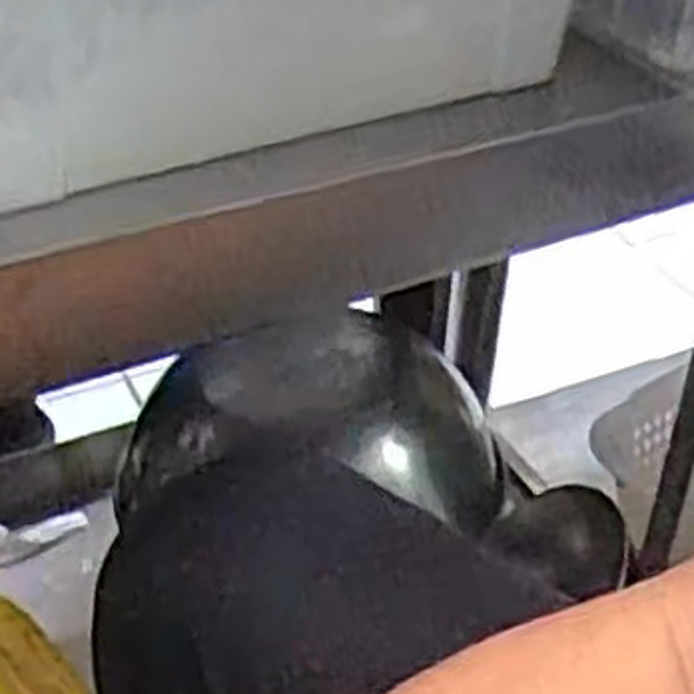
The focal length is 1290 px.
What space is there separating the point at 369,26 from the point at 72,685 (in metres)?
0.399

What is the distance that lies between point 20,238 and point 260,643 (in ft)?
0.577

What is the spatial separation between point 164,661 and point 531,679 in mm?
165

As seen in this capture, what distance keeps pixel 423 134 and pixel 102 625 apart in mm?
249

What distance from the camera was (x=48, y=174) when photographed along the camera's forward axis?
0.482 meters

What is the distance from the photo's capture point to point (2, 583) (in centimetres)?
78.7

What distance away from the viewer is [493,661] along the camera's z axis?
14.13 inches

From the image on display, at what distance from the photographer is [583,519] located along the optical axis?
73.3 centimetres

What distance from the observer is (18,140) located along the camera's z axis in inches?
18.42

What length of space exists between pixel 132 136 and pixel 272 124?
5.9 centimetres

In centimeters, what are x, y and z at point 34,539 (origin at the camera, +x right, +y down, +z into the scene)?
(-19.6, 12.0, 81.3)

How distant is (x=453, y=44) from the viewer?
545mm

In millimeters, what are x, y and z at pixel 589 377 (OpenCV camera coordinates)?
(195, 24, 1037)

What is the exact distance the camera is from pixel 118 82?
0.471 m

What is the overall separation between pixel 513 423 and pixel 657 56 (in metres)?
0.429

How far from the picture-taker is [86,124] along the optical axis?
0.476 metres

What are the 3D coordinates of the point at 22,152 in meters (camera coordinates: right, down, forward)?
(-0.119, -0.072, 0.471)

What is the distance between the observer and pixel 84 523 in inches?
32.87
